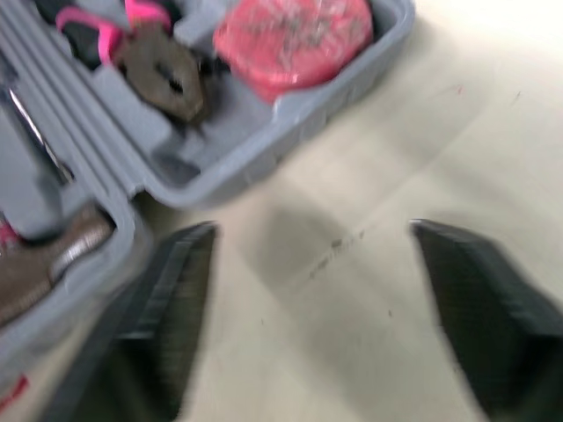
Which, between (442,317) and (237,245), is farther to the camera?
(237,245)

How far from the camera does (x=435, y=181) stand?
0.410 ft

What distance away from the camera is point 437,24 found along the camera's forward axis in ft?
0.487

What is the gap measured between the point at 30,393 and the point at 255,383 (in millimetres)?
82

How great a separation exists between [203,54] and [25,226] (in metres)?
0.098

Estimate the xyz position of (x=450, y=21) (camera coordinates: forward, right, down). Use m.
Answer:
(0.148, 0.074, -0.081)

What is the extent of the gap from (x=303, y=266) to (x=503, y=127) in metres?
0.091

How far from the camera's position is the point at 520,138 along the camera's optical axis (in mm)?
125

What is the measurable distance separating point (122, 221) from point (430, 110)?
0.402 ft

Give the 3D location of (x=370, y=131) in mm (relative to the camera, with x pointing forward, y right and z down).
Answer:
(137, 36, -31)

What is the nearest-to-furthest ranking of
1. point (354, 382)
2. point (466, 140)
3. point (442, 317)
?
1. point (442, 317)
2. point (354, 382)
3. point (466, 140)

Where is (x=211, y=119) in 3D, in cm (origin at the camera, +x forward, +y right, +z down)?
(13.9, -2.8, -3.6)

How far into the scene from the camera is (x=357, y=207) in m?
0.127

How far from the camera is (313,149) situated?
137 millimetres

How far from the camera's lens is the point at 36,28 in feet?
0.553

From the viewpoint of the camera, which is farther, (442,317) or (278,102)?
(278,102)

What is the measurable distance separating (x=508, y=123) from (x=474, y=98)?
16 mm

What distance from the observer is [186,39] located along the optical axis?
0.491ft

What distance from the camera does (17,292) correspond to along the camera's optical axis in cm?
11.9

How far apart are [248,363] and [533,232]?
104mm

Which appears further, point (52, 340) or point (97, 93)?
point (97, 93)

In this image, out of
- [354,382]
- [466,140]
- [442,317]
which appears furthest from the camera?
[466,140]

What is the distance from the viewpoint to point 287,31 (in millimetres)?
133
